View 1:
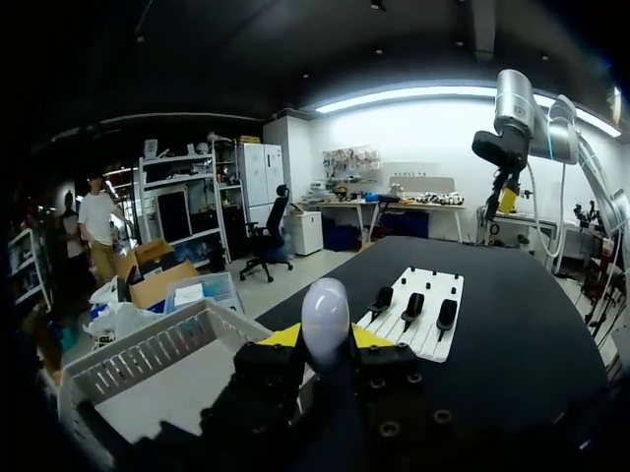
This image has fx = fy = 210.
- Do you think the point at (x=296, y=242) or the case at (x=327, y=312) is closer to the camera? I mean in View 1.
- That would be the case at (x=327, y=312).
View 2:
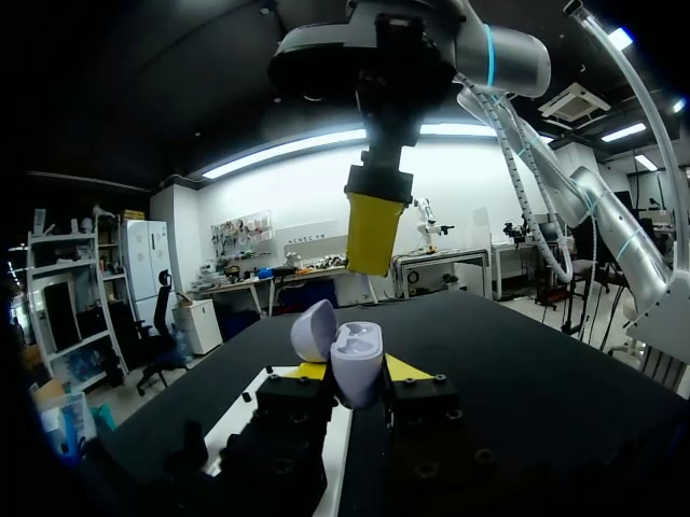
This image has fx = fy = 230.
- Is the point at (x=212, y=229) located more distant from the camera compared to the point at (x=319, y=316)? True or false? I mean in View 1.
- true
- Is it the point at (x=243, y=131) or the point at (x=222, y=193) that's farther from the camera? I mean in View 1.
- That's the point at (x=243, y=131).
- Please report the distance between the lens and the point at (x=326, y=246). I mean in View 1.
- 3.40 metres, roughly.
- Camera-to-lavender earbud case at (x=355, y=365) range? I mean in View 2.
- Looks like 0.09 metres.
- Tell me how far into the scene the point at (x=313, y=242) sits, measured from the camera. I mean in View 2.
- Looks like 3.08 metres.
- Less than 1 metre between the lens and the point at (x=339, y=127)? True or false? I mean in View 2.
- false
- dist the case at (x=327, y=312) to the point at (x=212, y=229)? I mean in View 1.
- Around 3.14 metres.
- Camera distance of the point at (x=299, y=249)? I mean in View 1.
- 3.07 metres or so.
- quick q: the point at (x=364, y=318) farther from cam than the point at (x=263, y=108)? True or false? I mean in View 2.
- false
